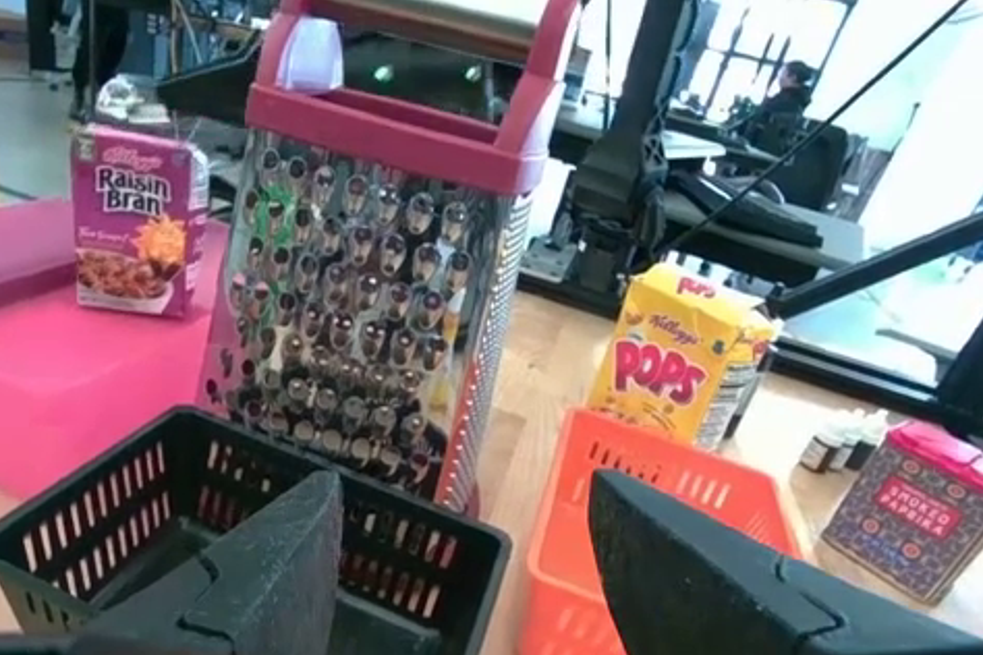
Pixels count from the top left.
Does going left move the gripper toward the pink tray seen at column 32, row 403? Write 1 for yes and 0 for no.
1
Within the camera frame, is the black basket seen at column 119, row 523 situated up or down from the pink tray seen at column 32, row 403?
down
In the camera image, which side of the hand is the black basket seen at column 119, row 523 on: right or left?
left
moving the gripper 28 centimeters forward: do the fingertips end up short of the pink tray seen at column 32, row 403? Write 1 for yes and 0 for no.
0
